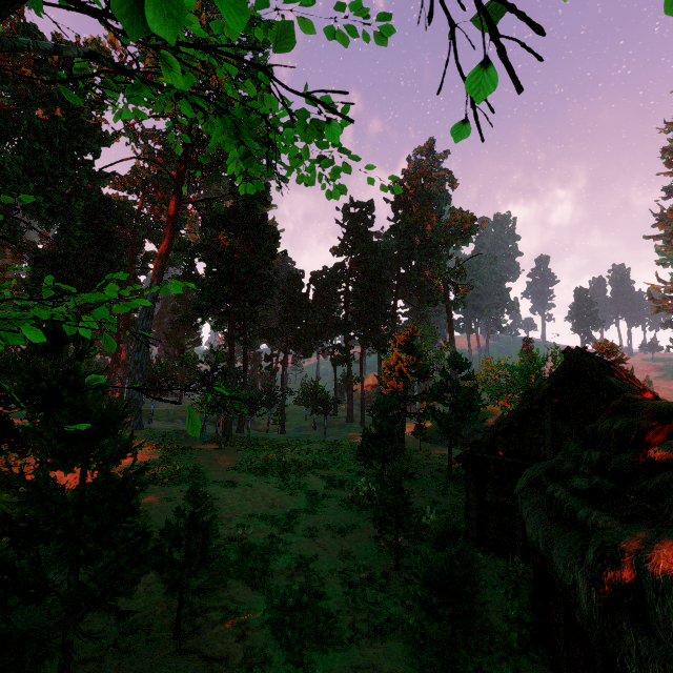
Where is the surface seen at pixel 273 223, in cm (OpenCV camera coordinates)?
(-1484, -2681, 7981)

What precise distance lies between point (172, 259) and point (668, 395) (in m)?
96.6

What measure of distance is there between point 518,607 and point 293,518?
1008cm

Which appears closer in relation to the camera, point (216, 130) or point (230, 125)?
point (216, 130)

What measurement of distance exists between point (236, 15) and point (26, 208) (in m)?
42.5

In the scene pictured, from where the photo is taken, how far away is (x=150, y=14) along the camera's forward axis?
2021mm

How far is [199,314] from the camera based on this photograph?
3219cm

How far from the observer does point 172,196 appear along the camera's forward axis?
34906 millimetres

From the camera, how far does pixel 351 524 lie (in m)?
16.4

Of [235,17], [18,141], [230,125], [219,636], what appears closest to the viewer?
[235,17]

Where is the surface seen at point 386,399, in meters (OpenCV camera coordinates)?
(2.87, 3.60, 19.34)

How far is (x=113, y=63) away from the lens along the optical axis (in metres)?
4.76

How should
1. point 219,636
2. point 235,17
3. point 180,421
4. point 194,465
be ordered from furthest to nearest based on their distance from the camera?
point 180,421 → point 194,465 → point 219,636 → point 235,17

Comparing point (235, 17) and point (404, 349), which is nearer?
point (235, 17)

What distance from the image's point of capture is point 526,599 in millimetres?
10727

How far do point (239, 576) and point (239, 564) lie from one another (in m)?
0.82

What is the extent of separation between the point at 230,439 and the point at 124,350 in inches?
969

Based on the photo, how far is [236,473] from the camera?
23750 mm

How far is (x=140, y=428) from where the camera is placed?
29688 mm

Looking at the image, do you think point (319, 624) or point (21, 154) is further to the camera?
point (21, 154)

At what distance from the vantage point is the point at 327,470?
84.8ft

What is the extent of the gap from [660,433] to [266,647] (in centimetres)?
1008

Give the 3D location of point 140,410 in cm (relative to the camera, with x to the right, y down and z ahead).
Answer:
(-1757, 664, 3014)
